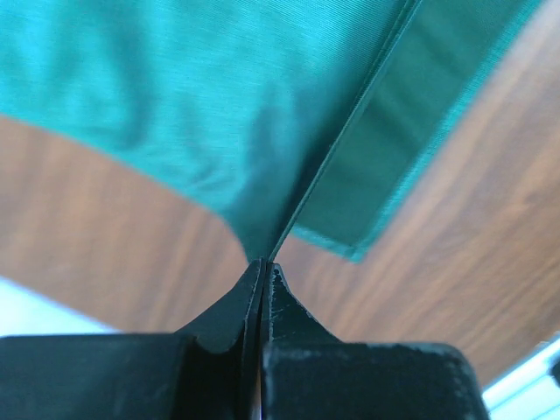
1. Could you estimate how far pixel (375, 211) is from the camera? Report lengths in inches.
7.5 inches
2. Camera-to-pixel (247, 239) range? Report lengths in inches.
8.3 inches
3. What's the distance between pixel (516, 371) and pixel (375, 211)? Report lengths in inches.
6.4 inches
